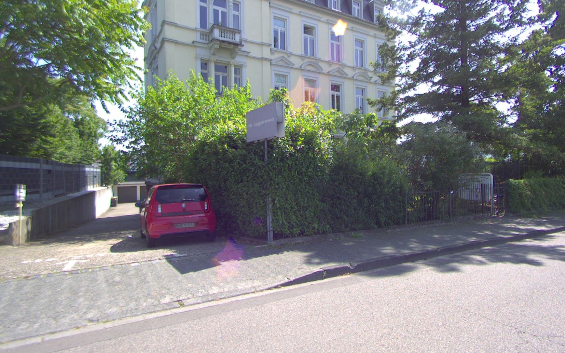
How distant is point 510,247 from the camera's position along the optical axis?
23.4 feet

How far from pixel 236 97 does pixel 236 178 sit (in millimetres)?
4796

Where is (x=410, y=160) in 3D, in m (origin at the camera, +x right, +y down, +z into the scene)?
(4.29, -0.51, 10.74)

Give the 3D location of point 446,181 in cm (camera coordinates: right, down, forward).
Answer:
(562, 15, 1104)

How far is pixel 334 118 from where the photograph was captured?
1067 centimetres

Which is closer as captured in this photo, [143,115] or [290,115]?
[290,115]

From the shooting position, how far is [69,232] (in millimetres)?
11944

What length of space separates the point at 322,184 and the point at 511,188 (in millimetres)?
9690

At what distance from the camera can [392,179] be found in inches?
362

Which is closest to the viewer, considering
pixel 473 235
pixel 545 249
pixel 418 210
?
pixel 545 249

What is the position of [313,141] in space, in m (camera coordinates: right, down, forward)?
(0.75, -0.81, 7.68)

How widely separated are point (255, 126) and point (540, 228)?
8802 millimetres

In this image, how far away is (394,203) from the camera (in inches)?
369

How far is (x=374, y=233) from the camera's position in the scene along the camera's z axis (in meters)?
8.24

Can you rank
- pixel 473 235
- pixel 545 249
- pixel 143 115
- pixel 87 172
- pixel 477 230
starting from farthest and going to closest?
pixel 87 172 → pixel 143 115 → pixel 477 230 → pixel 473 235 → pixel 545 249

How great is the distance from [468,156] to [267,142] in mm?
7311

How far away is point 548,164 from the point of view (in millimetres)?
18535

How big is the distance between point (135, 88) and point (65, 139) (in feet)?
64.7

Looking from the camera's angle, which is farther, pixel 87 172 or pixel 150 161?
pixel 87 172

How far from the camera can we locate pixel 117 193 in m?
43.8

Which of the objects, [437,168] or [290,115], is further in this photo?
[437,168]

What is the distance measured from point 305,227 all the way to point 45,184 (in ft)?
43.1

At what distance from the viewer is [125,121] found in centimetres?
1108
